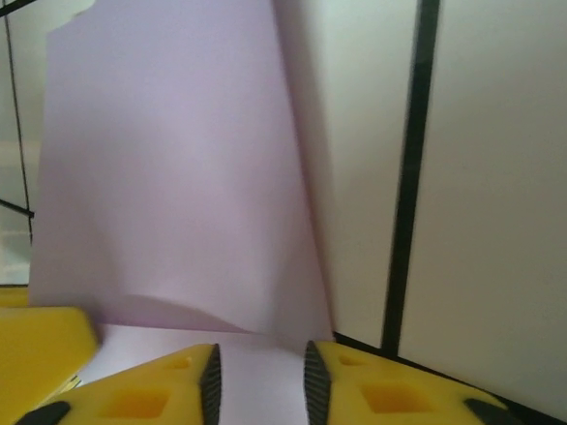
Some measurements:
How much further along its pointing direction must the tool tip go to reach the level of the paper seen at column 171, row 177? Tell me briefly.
4.4 centimeters in the pointing direction.
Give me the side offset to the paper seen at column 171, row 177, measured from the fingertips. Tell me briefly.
Just about 2.9 centimeters to the left.
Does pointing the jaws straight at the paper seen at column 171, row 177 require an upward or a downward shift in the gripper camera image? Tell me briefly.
I'd say up.
